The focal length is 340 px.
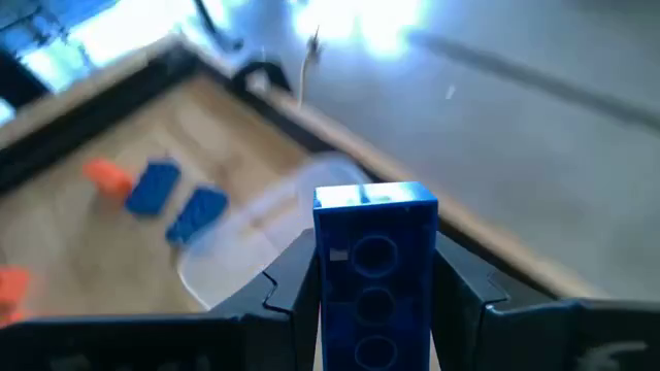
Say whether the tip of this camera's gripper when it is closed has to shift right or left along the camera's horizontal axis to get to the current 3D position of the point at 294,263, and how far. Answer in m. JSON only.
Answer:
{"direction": "left", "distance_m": 0.020}

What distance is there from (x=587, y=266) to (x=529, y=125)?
0.630m

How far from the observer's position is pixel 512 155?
4.371 feet

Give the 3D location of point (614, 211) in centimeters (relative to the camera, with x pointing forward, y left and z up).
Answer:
(112.7, -94.7, -8.5)

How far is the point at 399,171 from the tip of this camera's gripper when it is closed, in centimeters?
21.7

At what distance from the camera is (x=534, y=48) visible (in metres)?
1.676

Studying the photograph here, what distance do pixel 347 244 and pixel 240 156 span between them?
320mm

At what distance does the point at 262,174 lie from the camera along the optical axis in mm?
359

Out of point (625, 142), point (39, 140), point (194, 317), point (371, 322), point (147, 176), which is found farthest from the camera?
point (625, 142)

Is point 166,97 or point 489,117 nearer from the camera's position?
point 166,97

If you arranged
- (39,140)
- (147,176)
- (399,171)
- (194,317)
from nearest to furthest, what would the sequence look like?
(194,317) → (399,171) → (147,176) → (39,140)

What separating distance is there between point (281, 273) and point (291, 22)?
2.262 metres

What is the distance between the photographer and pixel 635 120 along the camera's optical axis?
1.329 m

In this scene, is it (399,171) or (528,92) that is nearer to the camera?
(399,171)

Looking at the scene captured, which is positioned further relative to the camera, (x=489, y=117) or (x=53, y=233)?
(x=489, y=117)

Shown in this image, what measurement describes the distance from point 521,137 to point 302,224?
4.424 ft

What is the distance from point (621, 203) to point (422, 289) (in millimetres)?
1426

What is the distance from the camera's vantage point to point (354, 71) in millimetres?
1804

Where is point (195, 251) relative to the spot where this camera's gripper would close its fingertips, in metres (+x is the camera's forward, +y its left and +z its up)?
(0.209, 0.145, -0.044)

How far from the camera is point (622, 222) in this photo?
110.4 centimetres

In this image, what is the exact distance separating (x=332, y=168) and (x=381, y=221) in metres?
0.265

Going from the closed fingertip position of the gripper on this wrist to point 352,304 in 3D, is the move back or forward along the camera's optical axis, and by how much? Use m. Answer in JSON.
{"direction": "back", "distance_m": 0.022}

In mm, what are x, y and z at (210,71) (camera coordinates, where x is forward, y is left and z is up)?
(479, 180, 166)

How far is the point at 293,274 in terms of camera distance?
7.5cm

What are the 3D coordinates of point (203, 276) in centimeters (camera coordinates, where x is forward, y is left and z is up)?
(30.2, 12.0, -8.1)

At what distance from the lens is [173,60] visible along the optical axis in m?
0.501

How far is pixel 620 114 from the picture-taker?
135.8cm
